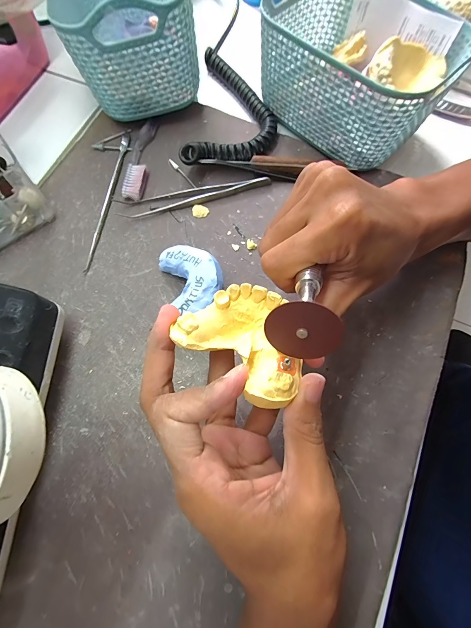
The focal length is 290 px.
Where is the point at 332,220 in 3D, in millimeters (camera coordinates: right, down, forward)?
(48, -47, 147)

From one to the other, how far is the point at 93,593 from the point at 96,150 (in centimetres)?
36.8

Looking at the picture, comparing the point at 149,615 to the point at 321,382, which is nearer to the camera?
the point at 321,382

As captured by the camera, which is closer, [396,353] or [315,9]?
[396,353]

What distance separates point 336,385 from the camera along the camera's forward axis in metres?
0.233

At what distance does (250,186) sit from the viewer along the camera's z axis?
285mm

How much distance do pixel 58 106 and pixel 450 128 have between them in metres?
0.433

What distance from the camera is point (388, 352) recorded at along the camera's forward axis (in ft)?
0.788

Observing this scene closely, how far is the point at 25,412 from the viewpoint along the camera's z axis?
4.42 inches

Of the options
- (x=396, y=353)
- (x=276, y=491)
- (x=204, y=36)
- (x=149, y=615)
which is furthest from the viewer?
(x=204, y=36)

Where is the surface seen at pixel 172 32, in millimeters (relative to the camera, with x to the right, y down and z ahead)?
(-51, -228, 240)

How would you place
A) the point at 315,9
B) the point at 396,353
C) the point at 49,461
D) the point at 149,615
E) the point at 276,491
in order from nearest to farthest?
the point at 276,491
the point at 149,615
the point at 49,461
the point at 396,353
the point at 315,9

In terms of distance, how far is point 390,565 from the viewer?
19.4cm

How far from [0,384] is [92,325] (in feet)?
0.446

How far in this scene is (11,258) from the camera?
262 mm

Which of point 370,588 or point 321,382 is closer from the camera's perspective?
point 321,382

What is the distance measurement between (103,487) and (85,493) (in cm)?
1.3

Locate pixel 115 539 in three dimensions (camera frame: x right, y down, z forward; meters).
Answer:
(-0.081, 0.152, 0.196)

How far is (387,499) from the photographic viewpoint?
0.207m

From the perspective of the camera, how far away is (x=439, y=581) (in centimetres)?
22.9

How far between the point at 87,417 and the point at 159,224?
17.6 cm

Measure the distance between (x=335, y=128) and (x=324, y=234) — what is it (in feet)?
0.587

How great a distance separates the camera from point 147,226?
10.80 inches
